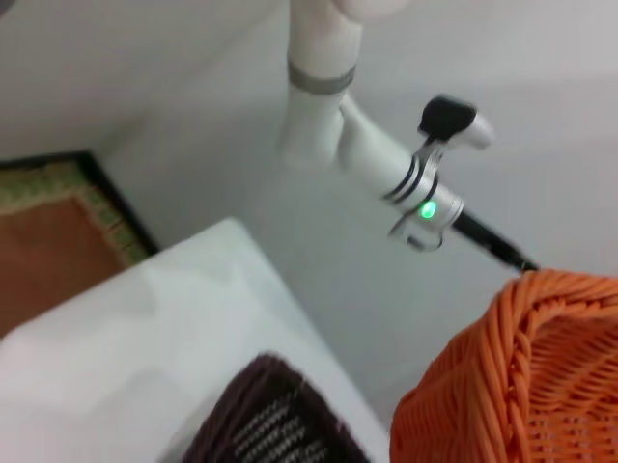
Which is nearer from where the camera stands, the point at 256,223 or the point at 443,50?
the point at 443,50

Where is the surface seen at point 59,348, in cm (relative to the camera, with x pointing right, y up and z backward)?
(-16.7, -7.6, -38.4)

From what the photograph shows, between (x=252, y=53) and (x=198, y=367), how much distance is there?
45.44 inches

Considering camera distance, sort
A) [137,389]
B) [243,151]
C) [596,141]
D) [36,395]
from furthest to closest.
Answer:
[243,151] → [596,141] → [137,389] → [36,395]

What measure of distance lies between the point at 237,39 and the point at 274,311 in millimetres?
1016

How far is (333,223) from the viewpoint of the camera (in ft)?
5.10

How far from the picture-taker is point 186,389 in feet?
1.54

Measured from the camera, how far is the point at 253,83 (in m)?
1.52

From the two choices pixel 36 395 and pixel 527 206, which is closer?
pixel 36 395

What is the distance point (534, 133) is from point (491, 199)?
182mm

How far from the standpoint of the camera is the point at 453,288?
4.951ft

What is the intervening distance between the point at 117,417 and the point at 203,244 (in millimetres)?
245

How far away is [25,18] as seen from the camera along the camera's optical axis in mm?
978

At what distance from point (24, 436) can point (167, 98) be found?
1382mm

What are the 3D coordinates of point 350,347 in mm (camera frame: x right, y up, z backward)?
(98, -325, -1654)

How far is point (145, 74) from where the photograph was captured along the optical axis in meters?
1.43

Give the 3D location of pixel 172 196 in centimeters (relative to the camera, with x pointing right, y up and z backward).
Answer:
(-41.3, 10.6, -168.8)

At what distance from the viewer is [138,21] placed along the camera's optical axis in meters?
1.18

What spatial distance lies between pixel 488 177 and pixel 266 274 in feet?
2.95

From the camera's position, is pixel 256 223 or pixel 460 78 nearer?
pixel 460 78

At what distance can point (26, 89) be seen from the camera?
46.85 inches

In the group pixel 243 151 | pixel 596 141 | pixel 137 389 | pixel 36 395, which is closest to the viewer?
pixel 36 395

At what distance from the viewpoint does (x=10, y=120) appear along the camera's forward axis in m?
1.27
